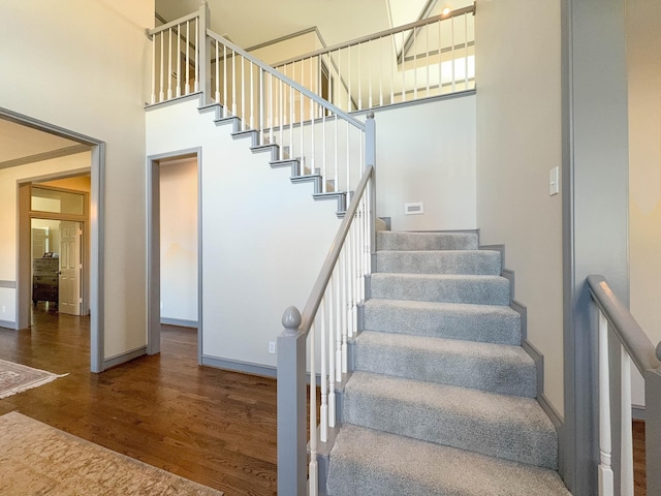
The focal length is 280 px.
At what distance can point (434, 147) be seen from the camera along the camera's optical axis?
3326mm

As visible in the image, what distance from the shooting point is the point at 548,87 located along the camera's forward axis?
4.43ft

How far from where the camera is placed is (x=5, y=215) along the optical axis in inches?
174

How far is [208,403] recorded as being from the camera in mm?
2252

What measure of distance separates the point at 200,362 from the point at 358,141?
3.09 metres

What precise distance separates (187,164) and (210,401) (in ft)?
12.1

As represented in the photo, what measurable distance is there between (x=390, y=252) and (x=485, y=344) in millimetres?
991

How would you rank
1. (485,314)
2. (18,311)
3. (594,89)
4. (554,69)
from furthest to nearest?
(18,311)
(485,314)
(554,69)
(594,89)

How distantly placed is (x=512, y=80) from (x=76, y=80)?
3774mm

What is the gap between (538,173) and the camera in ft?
4.84

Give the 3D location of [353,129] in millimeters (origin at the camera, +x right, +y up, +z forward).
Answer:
(287, 1461, 3480)

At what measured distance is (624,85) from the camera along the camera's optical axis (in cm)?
109

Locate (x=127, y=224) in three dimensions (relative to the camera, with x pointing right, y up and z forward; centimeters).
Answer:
(-226, 26, 314)

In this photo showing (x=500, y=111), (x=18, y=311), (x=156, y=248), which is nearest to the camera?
(x=500, y=111)

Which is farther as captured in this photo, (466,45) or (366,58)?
(366,58)

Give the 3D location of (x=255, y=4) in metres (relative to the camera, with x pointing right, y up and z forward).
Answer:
(-1.08, 3.51, 4.07)

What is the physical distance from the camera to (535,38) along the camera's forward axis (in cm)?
150

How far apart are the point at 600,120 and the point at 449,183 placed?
7.25ft

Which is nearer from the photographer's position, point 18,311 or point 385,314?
point 385,314

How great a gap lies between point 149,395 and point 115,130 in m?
2.71

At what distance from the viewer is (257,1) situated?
402 centimetres

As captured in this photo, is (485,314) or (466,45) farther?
(466,45)

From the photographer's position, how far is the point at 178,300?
15.2 ft
